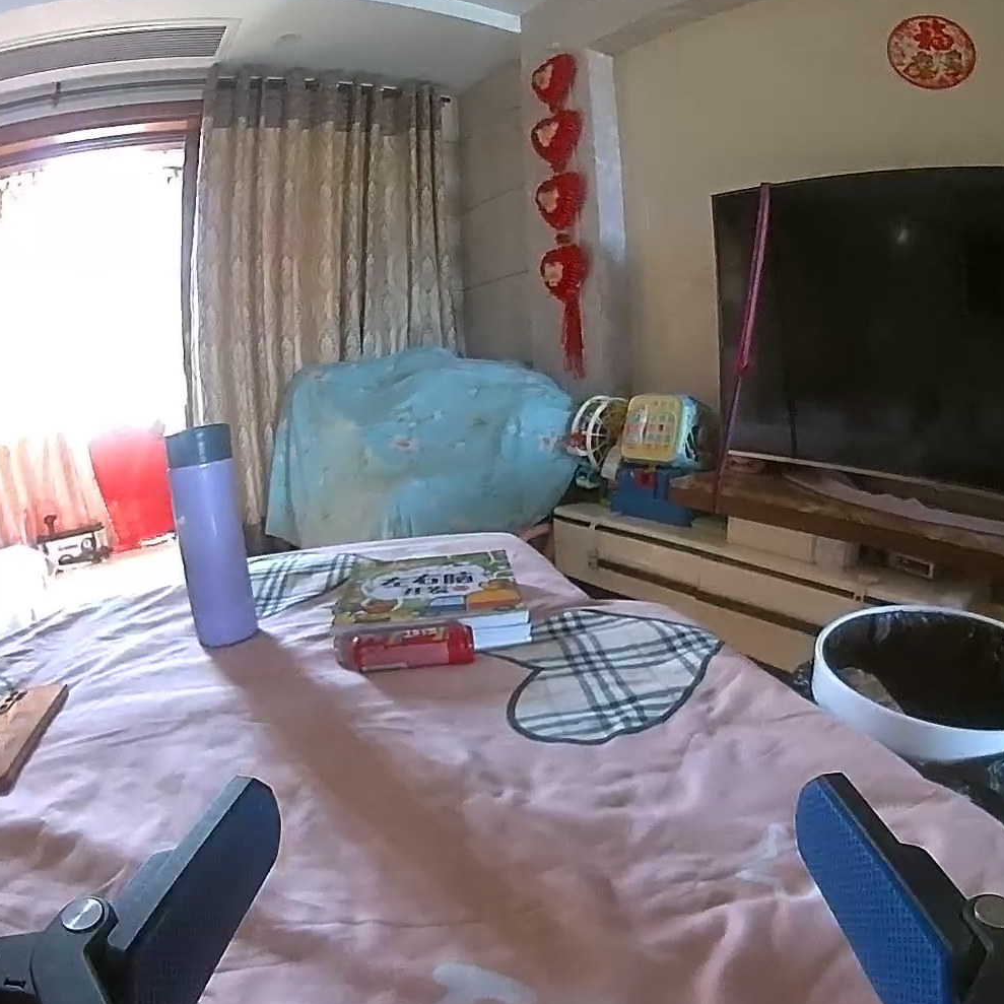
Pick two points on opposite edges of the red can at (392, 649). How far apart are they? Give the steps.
True size ≈ 10.4 cm
Opposite edges: (338, 654), (473, 642)
Size in the image = √((473 - 338)² + (654 - 642)²) = 136 px
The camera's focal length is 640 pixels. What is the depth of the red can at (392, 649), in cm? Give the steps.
Depth = focal length × true size / size in the image = 640 × 10.4 / 136 = 48.9 cm
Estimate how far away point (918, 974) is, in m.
0.063
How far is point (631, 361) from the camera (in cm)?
169.1
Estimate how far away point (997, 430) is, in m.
0.918
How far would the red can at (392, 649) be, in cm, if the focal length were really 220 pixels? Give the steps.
Depth = focal length × true size / size in the image = 220 × 10.4 / 136 = 16.8 cm
